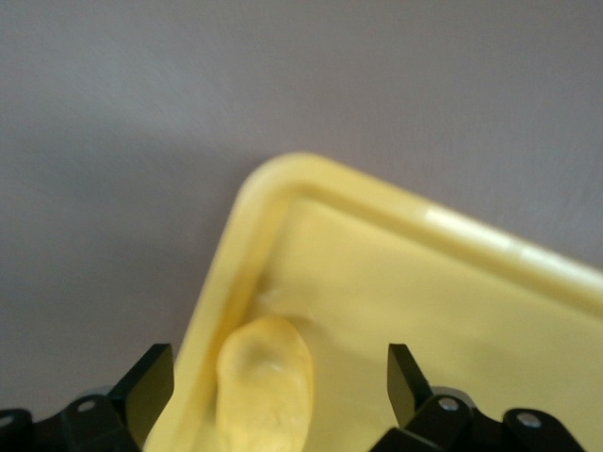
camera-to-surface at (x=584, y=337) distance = 213 millimetres.
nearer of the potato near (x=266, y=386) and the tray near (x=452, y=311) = The potato.
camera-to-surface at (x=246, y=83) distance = 222 millimetres.
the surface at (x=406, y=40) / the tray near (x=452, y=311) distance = 162 millimetres.
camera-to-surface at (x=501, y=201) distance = 210 millimetres.
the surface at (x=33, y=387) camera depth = 264 millimetres.
